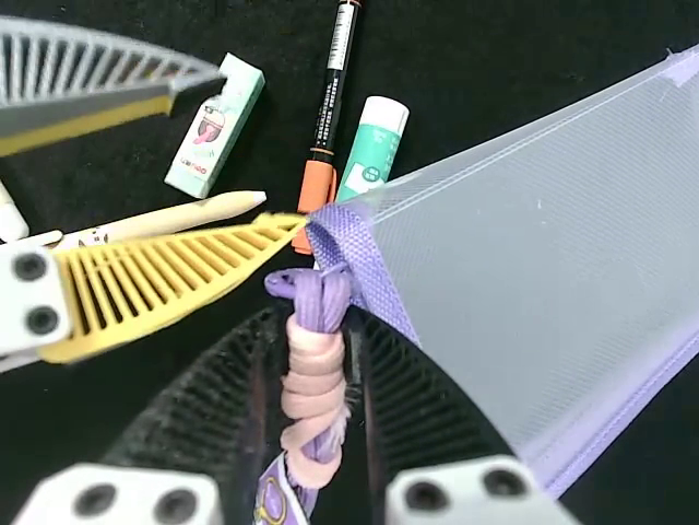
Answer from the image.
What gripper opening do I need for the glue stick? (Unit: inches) 0.7 in.
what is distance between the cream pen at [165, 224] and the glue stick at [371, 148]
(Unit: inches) 3.7 in.
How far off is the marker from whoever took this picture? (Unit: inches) 8.7 in.
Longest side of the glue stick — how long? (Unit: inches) 1.7 in.
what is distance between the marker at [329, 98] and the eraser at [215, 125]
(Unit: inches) 2.0 in.
